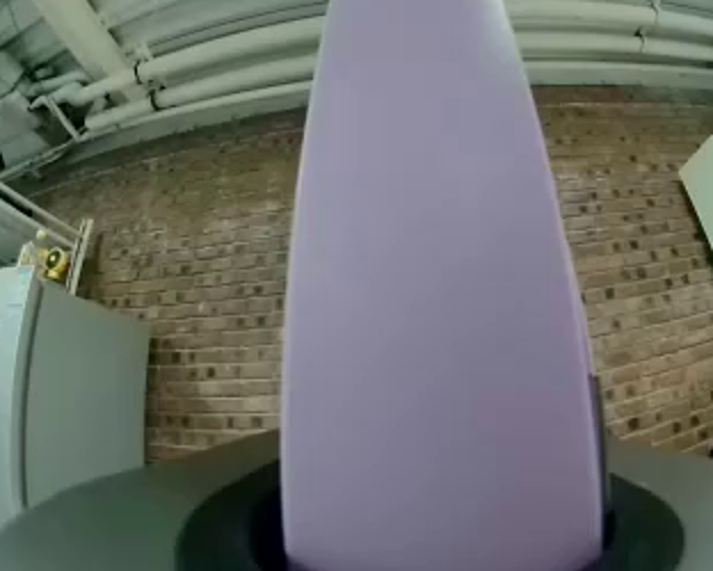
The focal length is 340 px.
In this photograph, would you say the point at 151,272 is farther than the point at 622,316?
Yes

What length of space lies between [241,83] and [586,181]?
1.597 meters

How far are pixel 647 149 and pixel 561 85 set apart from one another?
0.575 m

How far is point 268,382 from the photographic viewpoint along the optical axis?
1.227m

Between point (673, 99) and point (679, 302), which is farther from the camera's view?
point (673, 99)

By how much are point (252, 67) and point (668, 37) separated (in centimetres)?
209.2

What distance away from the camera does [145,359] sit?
4.136 ft

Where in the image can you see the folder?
(437, 256)

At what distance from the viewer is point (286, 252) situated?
4.503 ft

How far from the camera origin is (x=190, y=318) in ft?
4.485

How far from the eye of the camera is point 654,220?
1096 mm

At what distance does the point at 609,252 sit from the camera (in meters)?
1.105

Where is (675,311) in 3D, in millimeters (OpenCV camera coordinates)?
(1205, 140, 976)

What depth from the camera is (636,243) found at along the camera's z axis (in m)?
1.087

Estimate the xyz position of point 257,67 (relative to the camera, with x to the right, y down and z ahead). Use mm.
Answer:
(-480, -942, 1369)

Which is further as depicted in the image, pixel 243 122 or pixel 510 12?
pixel 243 122

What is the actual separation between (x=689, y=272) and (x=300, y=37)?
189.4 centimetres

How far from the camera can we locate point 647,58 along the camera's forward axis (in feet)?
3.841
